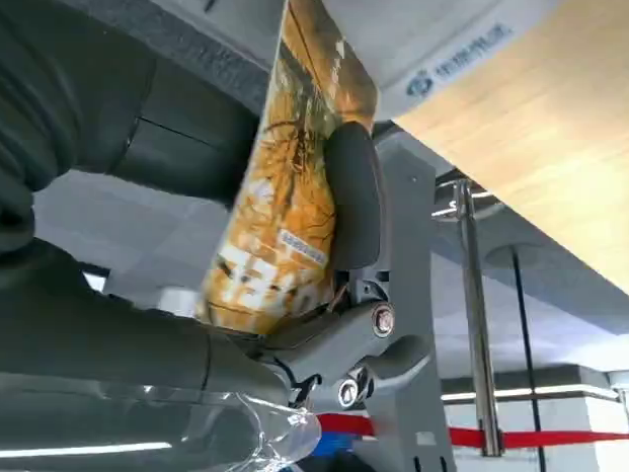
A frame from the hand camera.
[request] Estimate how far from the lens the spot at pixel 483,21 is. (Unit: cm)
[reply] 13 cm
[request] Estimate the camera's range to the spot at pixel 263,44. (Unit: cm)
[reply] 15 cm
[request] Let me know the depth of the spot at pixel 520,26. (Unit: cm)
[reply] 13 cm
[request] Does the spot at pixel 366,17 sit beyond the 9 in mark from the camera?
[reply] No
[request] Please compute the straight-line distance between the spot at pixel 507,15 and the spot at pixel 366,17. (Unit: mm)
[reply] 43 mm
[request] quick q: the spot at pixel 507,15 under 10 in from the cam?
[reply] Yes
